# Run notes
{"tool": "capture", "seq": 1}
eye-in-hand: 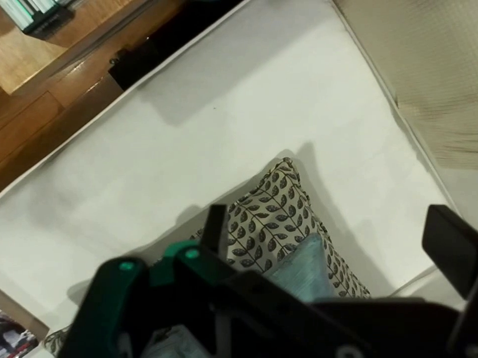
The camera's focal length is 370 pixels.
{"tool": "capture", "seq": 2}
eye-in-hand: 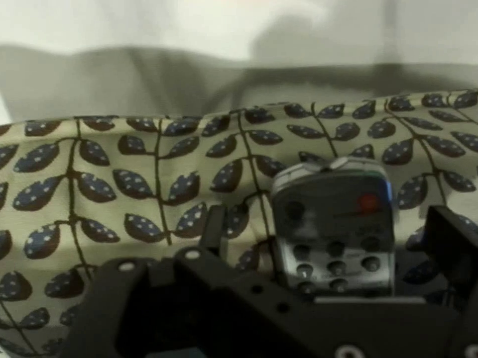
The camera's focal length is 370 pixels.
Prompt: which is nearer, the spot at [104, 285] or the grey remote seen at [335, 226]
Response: The spot at [104, 285] is closer to the camera.

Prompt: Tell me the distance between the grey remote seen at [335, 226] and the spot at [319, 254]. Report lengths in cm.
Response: About 1.5 cm.

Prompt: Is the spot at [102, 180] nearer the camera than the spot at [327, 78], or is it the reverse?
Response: The spot at [102, 180] is nearer.

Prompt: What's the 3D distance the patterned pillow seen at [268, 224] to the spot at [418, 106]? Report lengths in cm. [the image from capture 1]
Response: Somewhere around 33.4 cm.

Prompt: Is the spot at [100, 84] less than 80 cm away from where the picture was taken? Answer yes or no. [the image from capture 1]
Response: No.

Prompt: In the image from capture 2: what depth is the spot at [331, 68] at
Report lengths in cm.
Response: I'd estimate 25.8 cm.

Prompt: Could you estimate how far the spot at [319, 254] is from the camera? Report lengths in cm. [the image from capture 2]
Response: Somewhere near 15.1 cm.

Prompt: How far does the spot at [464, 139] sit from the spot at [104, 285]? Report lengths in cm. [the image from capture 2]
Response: I'd say 18.1 cm.

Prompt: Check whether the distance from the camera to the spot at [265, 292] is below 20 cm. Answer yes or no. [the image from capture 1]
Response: Yes.

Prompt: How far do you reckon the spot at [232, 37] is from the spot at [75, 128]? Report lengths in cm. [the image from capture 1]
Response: My estimate is 75.1 cm.

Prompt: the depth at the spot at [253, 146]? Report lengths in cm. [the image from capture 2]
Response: I'd say 18.2 cm.

